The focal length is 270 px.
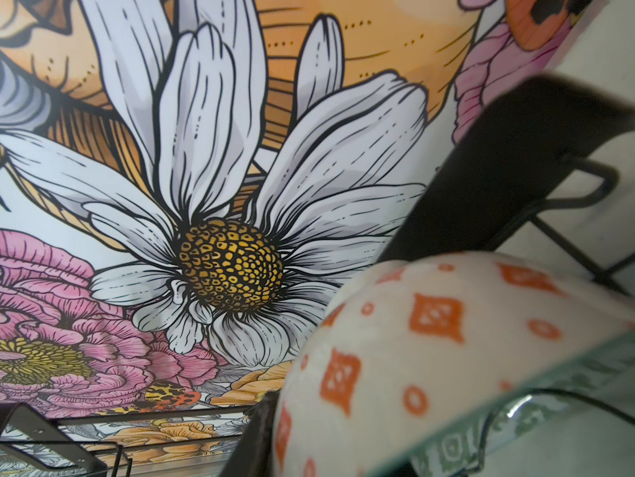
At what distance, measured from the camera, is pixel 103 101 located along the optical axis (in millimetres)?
124

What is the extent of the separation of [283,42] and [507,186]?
0.352ft

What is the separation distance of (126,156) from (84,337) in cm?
18.9

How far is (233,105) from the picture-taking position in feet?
0.440

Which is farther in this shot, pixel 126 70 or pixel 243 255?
pixel 243 255

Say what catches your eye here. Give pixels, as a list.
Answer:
- grey-green-rimmed bowl (437, 351)

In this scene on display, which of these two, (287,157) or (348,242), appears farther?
(348,242)

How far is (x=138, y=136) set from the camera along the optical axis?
0.444 feet

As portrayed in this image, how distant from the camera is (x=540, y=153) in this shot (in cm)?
8.7

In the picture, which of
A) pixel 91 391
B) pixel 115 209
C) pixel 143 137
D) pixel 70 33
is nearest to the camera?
pixel 70 33

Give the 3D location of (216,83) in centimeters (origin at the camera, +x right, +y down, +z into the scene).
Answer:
(-4.7, -6.7, 12.7)

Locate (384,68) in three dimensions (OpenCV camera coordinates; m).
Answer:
(0.033, -0.078, 0.136)

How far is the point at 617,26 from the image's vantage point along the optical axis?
108mm

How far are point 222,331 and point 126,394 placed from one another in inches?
7.20

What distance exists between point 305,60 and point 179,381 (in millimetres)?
352

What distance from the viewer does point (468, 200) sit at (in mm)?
98

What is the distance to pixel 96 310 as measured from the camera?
213 millimetres

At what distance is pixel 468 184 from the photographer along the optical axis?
93mm
